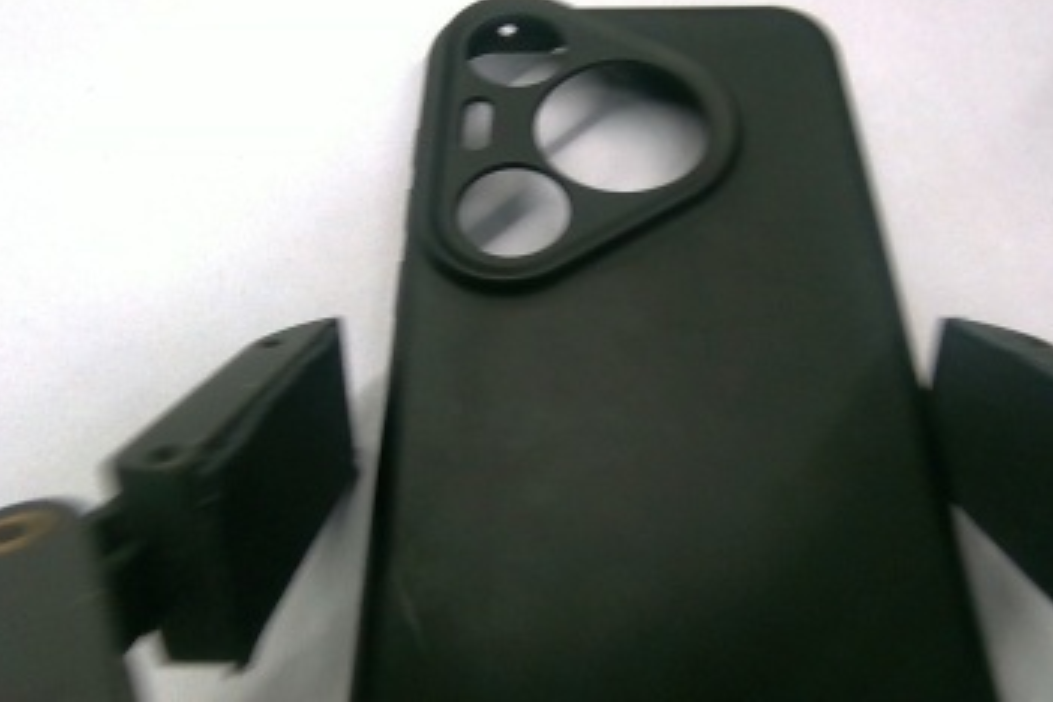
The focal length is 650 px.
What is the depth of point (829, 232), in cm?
10.2
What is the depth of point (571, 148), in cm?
12.4
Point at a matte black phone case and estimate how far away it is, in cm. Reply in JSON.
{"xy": [661, 529], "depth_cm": 8.3}
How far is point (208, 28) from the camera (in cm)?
14.1
